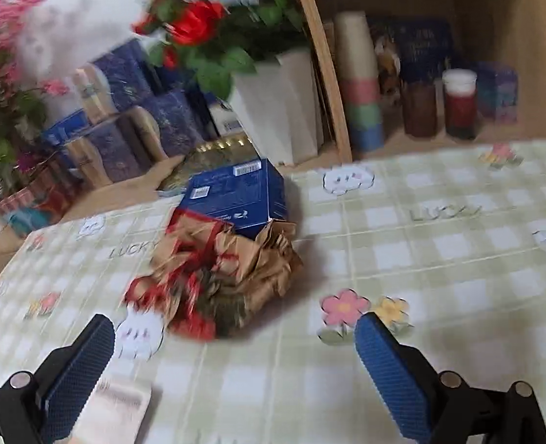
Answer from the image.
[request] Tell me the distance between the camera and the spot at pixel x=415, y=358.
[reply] 0.080 m
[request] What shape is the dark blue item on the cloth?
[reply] Boxy, roughly rectangular
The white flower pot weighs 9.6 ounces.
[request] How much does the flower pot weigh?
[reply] The white flower pot weighs 9.6 ounces.
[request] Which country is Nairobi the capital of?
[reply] Kenya
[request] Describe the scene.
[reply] A gripper reaches over a table covered with a pale checked cloth that has flower prints. A crumpled item and a dark blue box sit on the cloth. Behind them are a white pot with red flowers, wooden shelving and some blurry items.
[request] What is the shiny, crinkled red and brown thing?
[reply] A crumpled wrapper
